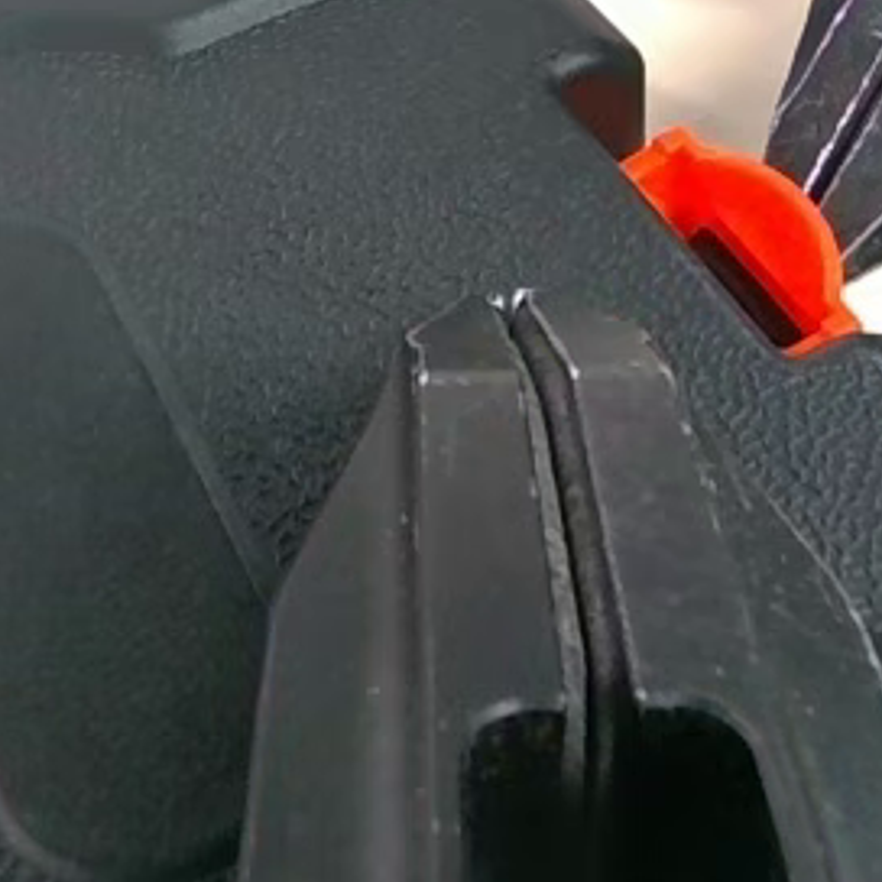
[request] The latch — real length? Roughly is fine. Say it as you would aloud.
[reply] Twenty-five millimetres.
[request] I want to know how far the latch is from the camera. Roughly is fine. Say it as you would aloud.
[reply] One hundred sixteen millimetres.
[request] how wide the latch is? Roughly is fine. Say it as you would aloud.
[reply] Eleven millimetres.
